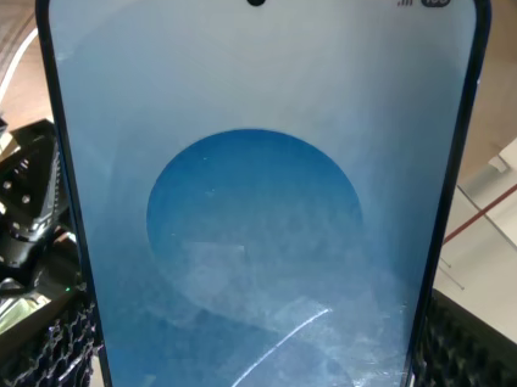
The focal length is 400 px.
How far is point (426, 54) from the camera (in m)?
0.07
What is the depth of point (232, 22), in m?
0.07
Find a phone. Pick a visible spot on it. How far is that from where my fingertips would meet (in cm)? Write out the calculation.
Where the fingertips would meet: at (252, 309), depth ≈ 9.5 cm
Phone: at (262, 82), depth ≈ 6.9 cm
Forward = object depth − fingertip depth = 6.9 − 9.5 = -2.6 cm
Right of the fingertips ≈ 0.2 cm
Down from the fingertips ≈ -4.9 cm
Distance = √(forward² + right² + down²) = √((-2.6)² + 0.2² + (-4.9)²) = 5.6 cm
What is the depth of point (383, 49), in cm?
6.6
